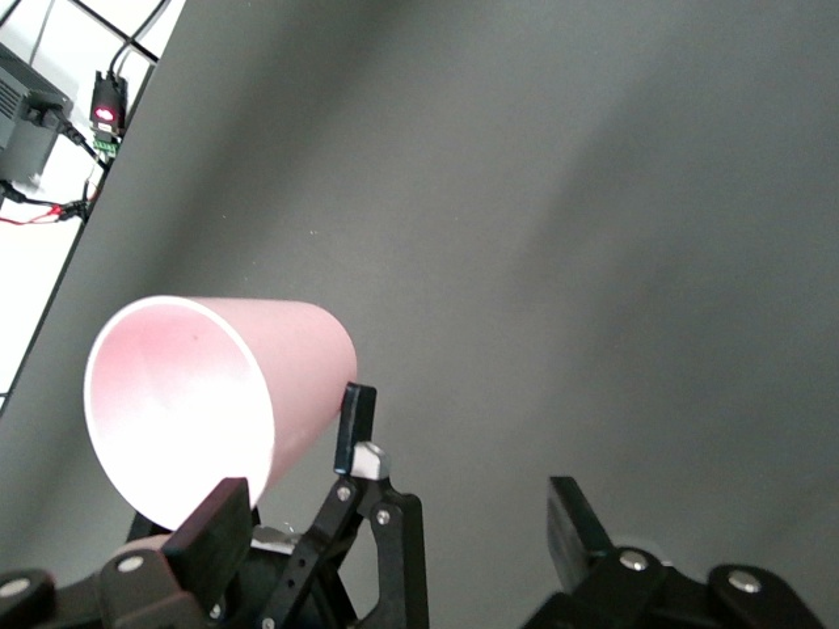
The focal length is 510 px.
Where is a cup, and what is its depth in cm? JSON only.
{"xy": [224, 385], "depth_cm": 20.7}
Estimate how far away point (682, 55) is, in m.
0.456
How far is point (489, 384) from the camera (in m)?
0.565
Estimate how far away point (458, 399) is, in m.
0.575
